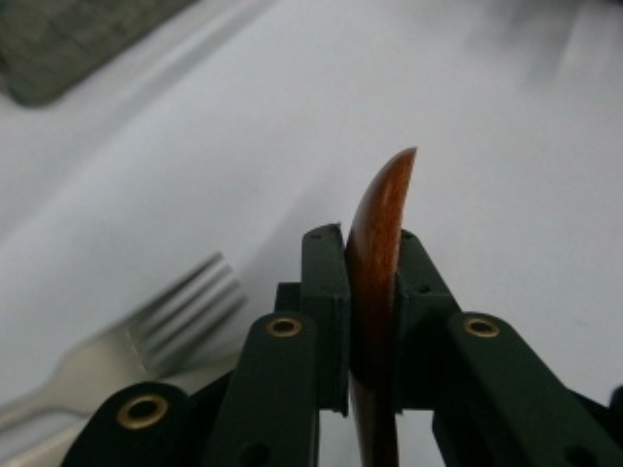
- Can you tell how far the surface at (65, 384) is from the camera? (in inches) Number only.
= 4.9
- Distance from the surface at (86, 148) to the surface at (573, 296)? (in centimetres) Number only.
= 20.6
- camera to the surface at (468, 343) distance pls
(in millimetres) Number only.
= 66
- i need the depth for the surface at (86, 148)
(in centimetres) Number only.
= 16.7
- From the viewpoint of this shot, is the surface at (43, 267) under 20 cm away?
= Yes.
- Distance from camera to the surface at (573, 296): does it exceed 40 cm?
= No.
